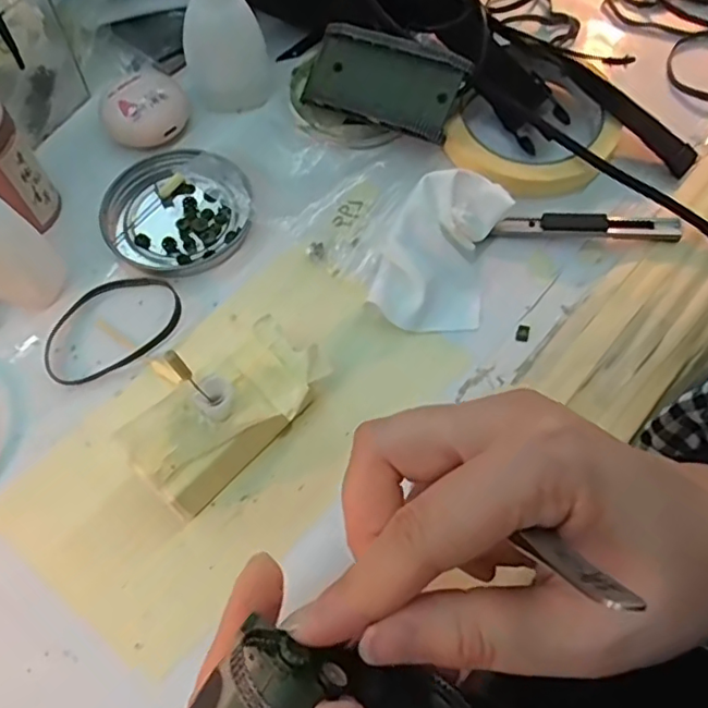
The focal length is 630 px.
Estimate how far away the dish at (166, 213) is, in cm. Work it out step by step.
Edge pixels: (98, 214), (252, 214)
Physical size ≈ 8.3 cm
Size in pixels = 252 - 98 = 154 px
Depth = focal length * physical size / size in pixels = 630 * 8.3 / 154 = 34.0 cm
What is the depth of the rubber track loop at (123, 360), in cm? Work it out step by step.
Edge pixels: (43, 361), (178, 294)
Physical size ≈ 7.5 cm
Size in pixels = sqrt((178 - 43)^2 + (361 - 294)^2) = 151 px
Depth = focal length * physical size / size in pixels = 630 * 7.5 / 151 = 31.3 cm
